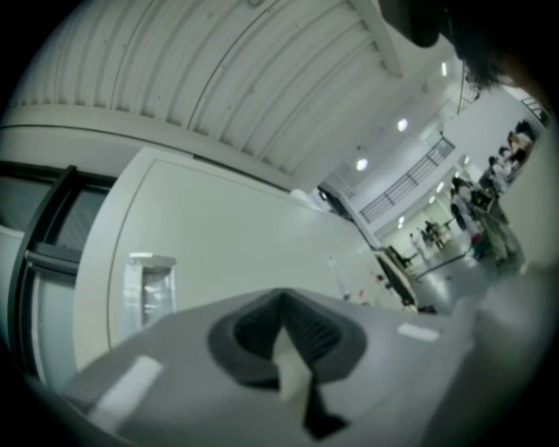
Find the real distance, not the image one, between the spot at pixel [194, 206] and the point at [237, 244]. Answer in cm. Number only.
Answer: 7.1
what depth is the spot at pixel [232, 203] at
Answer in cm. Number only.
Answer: 19.0
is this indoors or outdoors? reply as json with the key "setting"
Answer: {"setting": "indoors"}
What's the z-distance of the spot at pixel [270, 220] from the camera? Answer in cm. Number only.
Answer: 22.5
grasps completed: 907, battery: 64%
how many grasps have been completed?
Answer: 907 grasps have been completed.
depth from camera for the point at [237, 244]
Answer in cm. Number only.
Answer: 15.3
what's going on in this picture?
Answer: it's a tilted fisheye view of a bright indoor space, with a gripper at the bottom, a big white panel in the middle and a group of people off to the right.
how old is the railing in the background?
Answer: can't tell from the photo
